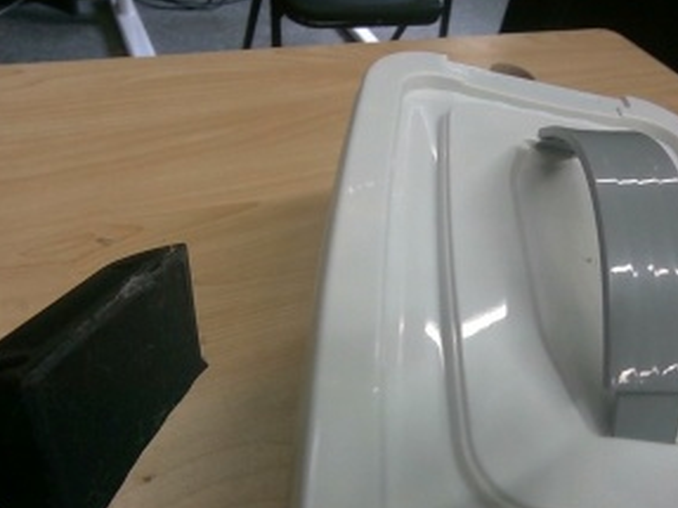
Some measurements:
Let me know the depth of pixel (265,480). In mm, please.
234
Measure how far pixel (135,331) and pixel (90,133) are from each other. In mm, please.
342
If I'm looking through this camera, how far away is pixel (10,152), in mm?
352
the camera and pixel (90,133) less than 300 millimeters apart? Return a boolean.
False
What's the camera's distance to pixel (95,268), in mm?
300
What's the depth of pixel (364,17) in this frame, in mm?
1061
